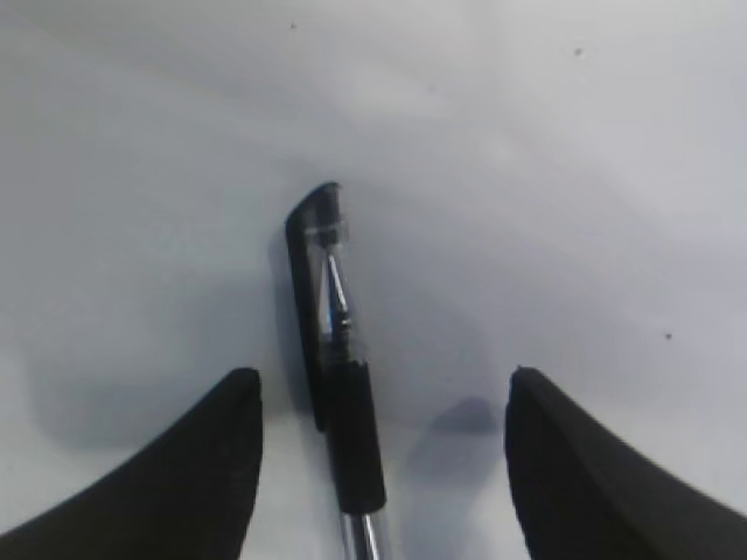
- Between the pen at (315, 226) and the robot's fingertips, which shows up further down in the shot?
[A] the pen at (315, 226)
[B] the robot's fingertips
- B
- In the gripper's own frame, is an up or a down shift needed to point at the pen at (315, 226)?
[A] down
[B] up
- B
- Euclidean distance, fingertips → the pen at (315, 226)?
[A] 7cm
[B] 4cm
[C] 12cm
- B
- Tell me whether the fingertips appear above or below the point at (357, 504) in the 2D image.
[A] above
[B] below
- A
